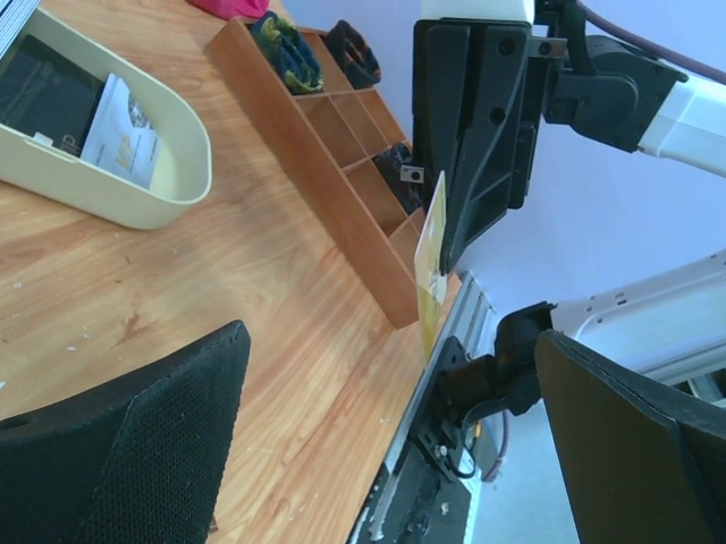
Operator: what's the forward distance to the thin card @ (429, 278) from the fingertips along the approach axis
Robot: 2.6 in
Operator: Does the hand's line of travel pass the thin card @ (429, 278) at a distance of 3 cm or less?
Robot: no
